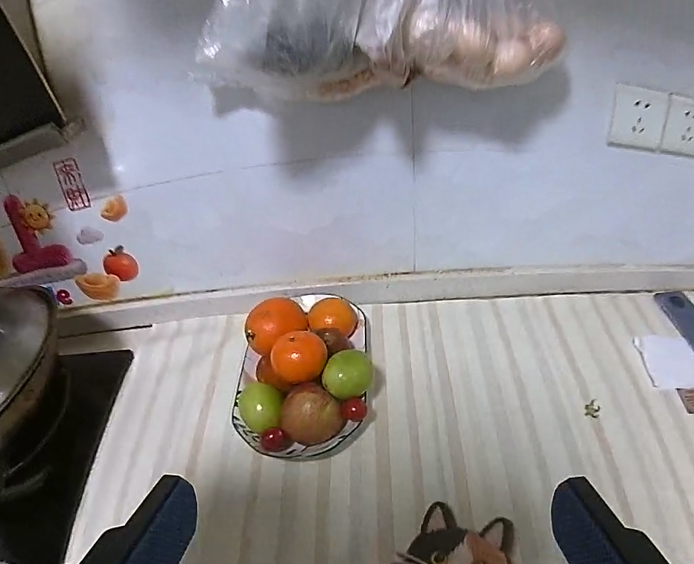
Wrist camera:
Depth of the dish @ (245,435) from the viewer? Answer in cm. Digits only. 49.0
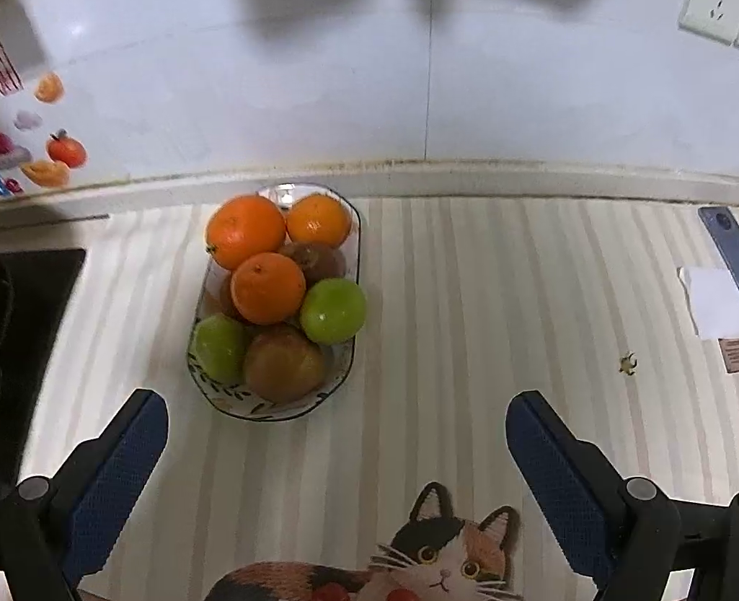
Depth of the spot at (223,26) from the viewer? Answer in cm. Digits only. 33.7
